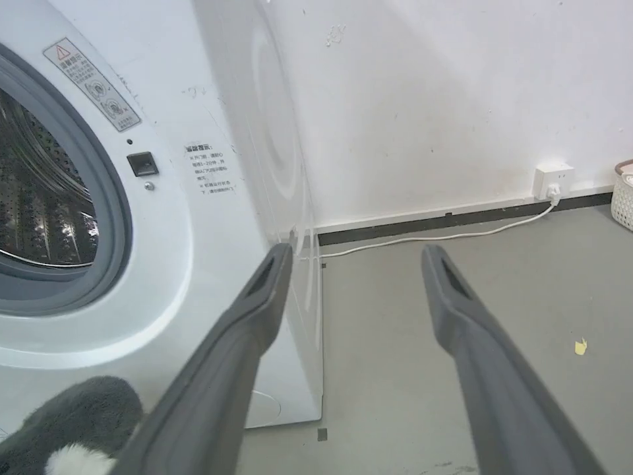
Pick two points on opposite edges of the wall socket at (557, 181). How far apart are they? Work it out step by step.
True size ≈ 10.8 cm
Edges: (533, 181), (573, 181)
Size in pixels = 573 - 533 = 40 px
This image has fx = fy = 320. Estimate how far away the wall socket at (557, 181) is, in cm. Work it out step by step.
Depth = focal length × true size / size in pixels = 320 × 10.8 / 40 = 86.4 cm
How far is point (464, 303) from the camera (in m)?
0.083
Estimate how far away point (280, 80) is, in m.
0.604
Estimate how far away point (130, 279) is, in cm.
37.1
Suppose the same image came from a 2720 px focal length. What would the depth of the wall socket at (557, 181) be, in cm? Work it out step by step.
Depth = focal length × true size / size in pixels = 2720 × 10.8 / 40 = 734.4 cm
